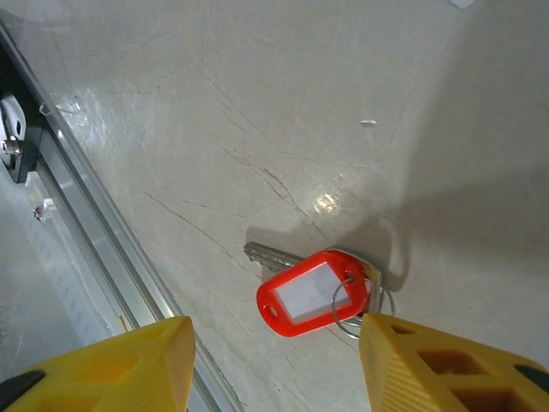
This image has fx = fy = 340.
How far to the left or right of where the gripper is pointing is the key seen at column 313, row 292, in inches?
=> 0.5 in right
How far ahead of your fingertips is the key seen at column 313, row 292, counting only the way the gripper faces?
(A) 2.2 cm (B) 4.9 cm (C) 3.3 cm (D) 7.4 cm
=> A
